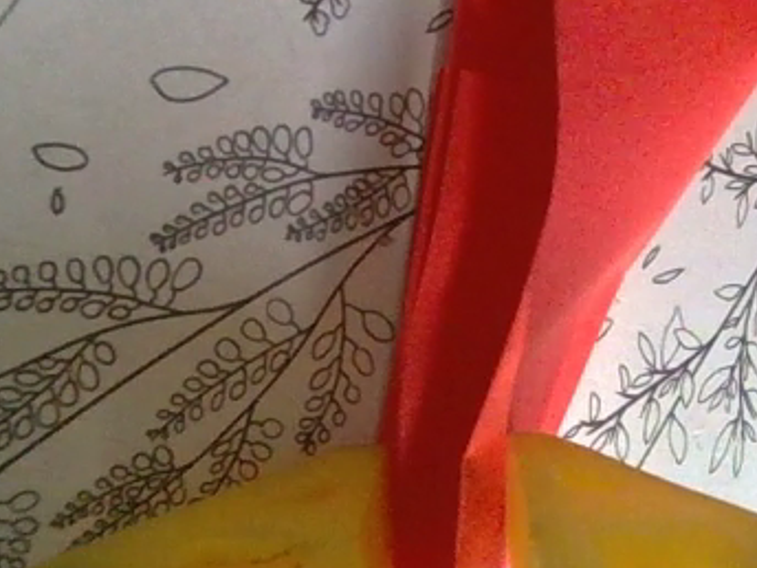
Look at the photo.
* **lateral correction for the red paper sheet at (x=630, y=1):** Right: 0.02 m
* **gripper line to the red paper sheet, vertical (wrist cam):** Up: 0.04 m
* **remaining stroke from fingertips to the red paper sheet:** 0.03 m
